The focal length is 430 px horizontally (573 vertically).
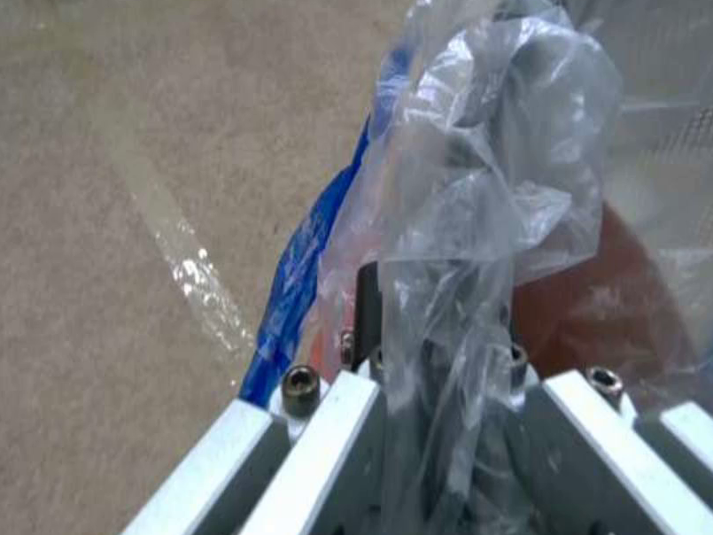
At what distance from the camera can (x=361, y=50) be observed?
811mm

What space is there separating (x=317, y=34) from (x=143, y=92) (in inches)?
12.60

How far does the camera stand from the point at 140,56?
70.3 centimetres

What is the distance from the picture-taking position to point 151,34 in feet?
2.41

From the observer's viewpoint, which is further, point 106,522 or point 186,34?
point 186,34

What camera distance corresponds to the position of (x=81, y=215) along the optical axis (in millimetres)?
535

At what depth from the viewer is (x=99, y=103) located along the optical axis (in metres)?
0.64

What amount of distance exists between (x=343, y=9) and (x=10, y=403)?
73.1cm

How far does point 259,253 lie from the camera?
544 mm

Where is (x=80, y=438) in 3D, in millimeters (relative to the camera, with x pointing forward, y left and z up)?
(414, 253, -118)

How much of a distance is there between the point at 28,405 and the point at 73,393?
36 mm

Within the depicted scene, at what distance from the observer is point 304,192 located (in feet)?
1.99

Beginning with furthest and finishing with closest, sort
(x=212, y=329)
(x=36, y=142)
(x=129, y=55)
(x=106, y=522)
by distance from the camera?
(x=129, y=55), (x=36, y=142), (x=212, y=329), (x=106, y=522)

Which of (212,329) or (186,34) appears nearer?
(212,329)

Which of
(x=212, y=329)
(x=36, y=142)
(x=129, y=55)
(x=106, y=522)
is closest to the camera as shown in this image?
(x=106, y=522)

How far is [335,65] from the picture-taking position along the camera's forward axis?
0.77 metres

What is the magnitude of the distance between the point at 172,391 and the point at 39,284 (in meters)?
0.18

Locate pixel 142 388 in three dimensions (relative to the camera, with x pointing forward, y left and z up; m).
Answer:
(0.444, 0.212, -0.090)

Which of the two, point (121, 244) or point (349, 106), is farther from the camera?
point (349, 106)

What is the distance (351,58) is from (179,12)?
0.31 m

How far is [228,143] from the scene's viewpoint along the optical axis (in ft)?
2.08

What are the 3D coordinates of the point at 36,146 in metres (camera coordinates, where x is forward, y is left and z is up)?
(0.578, 0.412, 0.118)

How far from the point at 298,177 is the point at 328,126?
0.344 ft
